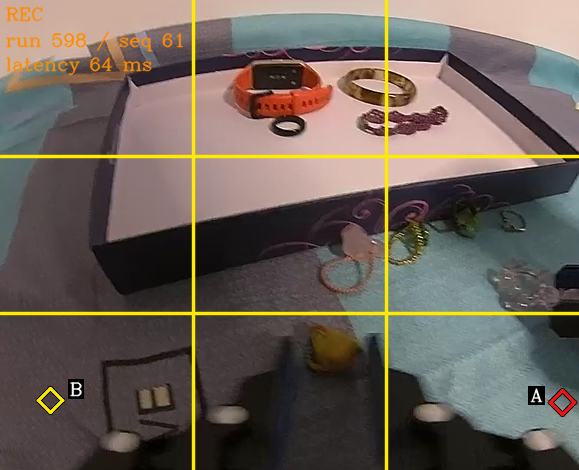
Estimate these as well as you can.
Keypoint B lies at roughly 108 millimetres from the camera.
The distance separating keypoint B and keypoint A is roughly 213 millimetres.
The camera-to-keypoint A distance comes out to 108 millimetres.
